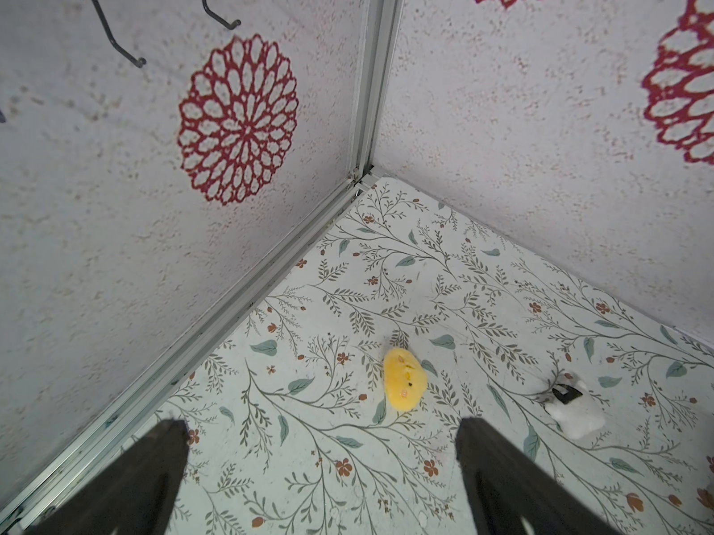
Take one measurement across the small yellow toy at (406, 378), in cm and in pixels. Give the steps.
Actual span: about 4.7 cm
Opposite edges: (384, 380), (427, 378)
Apparent span = sqrt((427 - 384)^2 + (380 - 378)^2) = 43 px
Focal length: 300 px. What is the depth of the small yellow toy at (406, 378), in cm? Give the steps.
Distance from the camera = focal length * actual span / apparent span = 300 * 4.7 / 43 = 32.8 cm
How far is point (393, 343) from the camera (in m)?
0.377
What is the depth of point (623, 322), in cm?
40.1
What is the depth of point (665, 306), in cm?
41.7
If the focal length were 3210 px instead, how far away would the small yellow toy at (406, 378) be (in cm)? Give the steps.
Distance from the camera = focal length * actual span / apparent span = 3210 * 4.7 / 43 = 350.9 cm
